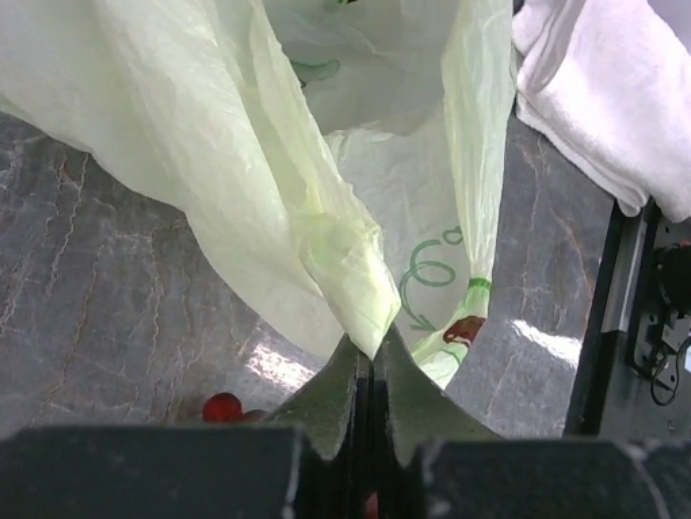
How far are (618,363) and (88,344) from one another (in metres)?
0.403

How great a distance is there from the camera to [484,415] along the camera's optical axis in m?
0.369

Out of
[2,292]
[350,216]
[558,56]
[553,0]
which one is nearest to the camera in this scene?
[350,216]

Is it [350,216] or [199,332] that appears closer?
[350,216]

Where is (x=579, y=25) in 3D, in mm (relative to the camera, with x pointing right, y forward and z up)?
(201, 444, 202)

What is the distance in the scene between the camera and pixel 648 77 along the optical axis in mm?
477

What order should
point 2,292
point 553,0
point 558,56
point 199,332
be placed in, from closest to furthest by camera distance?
point 2,292 < point 199,332 < point 558,56 < point 553,0

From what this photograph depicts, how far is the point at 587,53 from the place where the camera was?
1.458 feet

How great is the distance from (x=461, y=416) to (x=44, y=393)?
0.799 feet

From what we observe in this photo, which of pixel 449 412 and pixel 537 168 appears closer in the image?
pixel 449 412

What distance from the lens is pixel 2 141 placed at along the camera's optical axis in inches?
10.93

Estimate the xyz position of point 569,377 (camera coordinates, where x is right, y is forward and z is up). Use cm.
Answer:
(18.0, 41.3, -9.5)

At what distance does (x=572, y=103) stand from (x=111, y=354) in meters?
0.390

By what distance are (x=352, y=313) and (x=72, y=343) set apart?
201mm

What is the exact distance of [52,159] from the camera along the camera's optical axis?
28.6 cm

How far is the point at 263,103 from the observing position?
0.160m

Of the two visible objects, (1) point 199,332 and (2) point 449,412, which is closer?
(2) point 449,412

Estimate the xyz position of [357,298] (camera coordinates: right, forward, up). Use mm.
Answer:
(3, 127, -9)

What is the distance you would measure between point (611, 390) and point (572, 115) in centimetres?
23.4

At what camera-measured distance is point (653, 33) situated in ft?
1.625

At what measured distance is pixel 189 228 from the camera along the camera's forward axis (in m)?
0.310

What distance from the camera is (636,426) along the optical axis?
430 millimetres

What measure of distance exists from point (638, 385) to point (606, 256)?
117 millimetres
